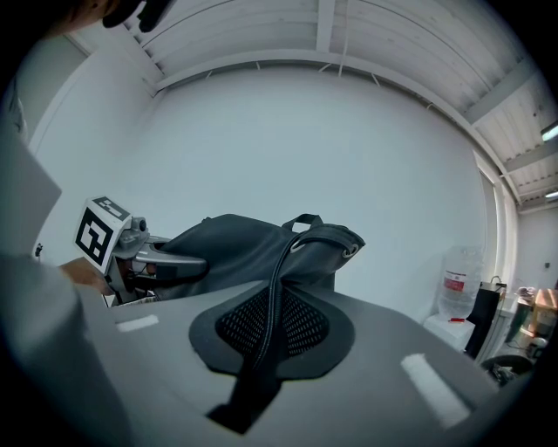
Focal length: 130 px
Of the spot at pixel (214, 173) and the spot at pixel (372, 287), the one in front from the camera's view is the spot at pixel (372, 287).
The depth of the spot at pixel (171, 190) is 75 cm.
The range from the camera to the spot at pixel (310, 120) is 72 cm.
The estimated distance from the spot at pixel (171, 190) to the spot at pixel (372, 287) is 137 cm.
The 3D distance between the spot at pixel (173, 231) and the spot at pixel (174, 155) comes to 58 cm.
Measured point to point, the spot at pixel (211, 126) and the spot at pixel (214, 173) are 43 cm apart.
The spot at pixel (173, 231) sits 70 cm from the camera.
